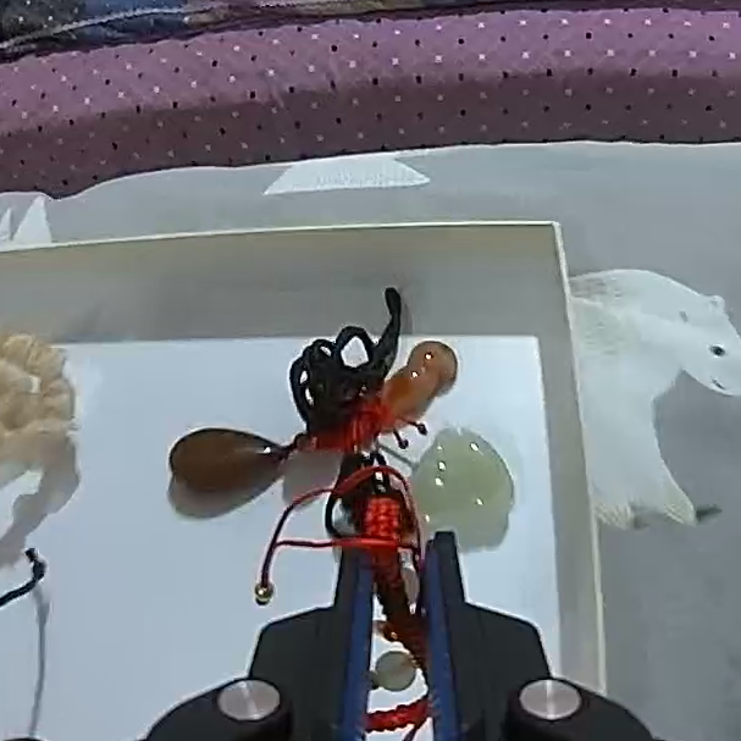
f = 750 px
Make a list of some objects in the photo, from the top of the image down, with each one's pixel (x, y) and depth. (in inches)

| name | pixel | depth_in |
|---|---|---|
| brown wooden pendant | [213, 460] | 9.6 |
| green jade pendant | [462, 485] | 9.0 |

